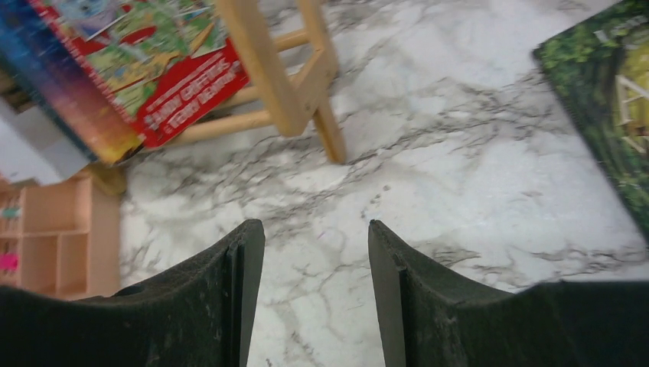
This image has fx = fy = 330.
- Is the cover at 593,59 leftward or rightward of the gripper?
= right
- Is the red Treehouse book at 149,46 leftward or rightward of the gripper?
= left
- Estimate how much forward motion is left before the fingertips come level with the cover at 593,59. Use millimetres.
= 156
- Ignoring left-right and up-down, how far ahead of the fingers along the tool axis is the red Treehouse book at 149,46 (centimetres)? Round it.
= 19
